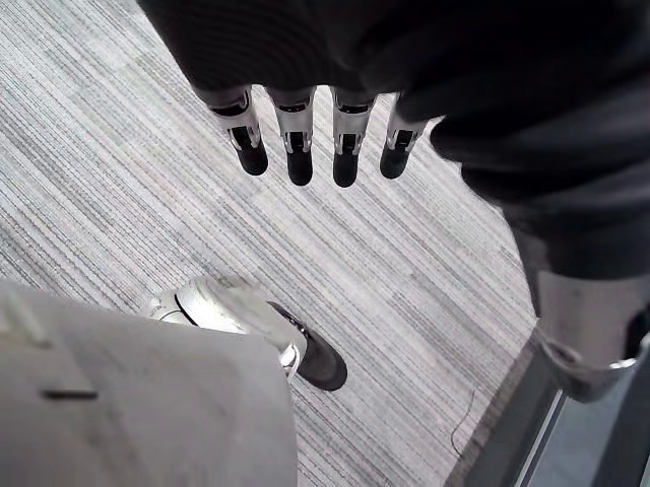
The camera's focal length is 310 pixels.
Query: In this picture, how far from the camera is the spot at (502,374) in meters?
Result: 0.551 m
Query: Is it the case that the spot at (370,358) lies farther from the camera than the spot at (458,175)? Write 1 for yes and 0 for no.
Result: 0
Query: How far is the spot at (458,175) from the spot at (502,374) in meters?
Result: 0.382 m
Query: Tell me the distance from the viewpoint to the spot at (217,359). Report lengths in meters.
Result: 0.133 m
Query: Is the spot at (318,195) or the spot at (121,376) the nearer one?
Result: the spot at (121,376)
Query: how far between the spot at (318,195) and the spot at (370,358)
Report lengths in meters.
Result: 0.301 m
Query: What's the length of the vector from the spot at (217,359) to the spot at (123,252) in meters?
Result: 0.461 m
